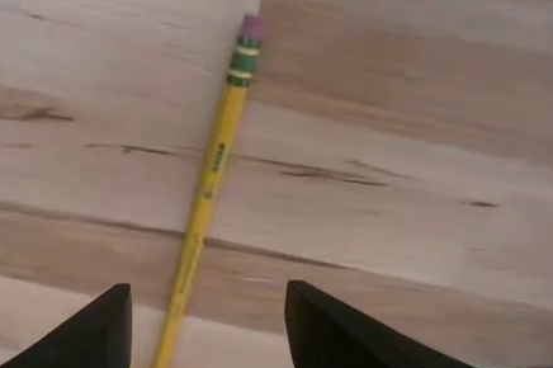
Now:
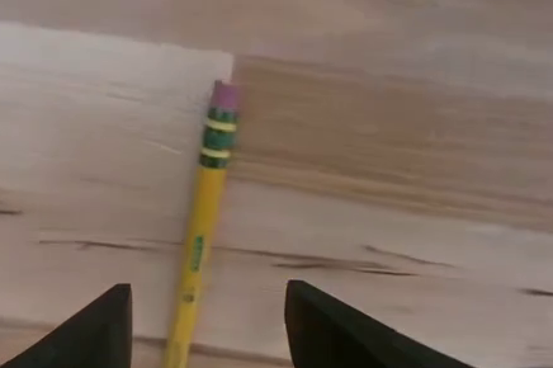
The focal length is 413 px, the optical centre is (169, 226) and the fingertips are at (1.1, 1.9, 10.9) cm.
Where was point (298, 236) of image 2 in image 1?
[299, 149]
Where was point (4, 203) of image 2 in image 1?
[60, 110]
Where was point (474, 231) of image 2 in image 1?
[436, 151]
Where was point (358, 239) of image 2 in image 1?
[346, 154]
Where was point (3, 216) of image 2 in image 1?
[59, 121]
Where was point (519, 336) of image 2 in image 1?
[462, 240]
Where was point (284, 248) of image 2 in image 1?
[288, 158]
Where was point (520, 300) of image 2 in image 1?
[466, 209]
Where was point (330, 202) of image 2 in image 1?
[327, 121]
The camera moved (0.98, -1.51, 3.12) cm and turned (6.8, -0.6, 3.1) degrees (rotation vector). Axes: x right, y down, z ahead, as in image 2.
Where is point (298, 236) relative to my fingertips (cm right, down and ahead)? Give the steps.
Match in image 1: (299, 149)
Lens distortion: small
With the camera's turn undone = (299, 149) rotated by (-6.8, 0.6, -3.1) degrees = (299, 192)
Disparity in y = 192 − 236 = -44 px
Pixels from centre = 192 − 226 = -34 px
Depth = (focal length × move down − pixels from centre × move ahead) ÷ disparity = (413 × (-1.51) − (-34) × 3.12) ÷ (-44) = (-623.63 − (-106.08)) ÷ (-44) = -517.55 ÷ (-44) = 11.8 cm
Right of the camera = (x − centre x) × depth ÷ focal length = (298 − 169) × 11.8 ÷ 413 = 3.7 cm
Down from the camera = (y − centre y) × depth ÷ focal length = (236 − 226) × 11.8 ÷ 413 = 0.3 cm
Offset = (right, down, depth) − fingertips = (3.7, 0.3, 11.8) − (1.1, 1.9, 10.9) = (2.6, -1.6, 0.9) cm
Would the fingertips close on that exact spot? maybe
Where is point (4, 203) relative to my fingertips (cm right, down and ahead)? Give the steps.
Match in image 1: (60, 110)
Lens distortion: small
With the camera's turn undone = (60, 110) rotated by (-6.8, 0.6, -3.1) degrees = (63, 167)
Disparity in x = 63 − 4 = 59 px
Pixels from centre = 63 − 169 = -106 px
Depth = (focal length × move right − pixels from centre × move ahead) ÷ disparity = (413 × 0.98 − (-106) × 3.12) ÷ 59 = (404.74 − (-330.72)) ÷ 59 = 735.46 ÷ 59 = 12.5 cm
Right of the camera = (x − centre x) × depth ÷ focal length = (4 − 169) × 12.5 ÷ 413 = -5.0 cm
Down from the camera = (y − centre y) × depth ÷ focal length = (203 − 226) × 12.5 ÷ 413 = -0.7 cm
Offset = (right, down, depth) − fingertips = (-5.0, -0.7, 12.5) − (1.1, 1.9, 10.9) = (-6.1, -2.6, 1.6) cm
Would the fingertips close on that exact spot? no
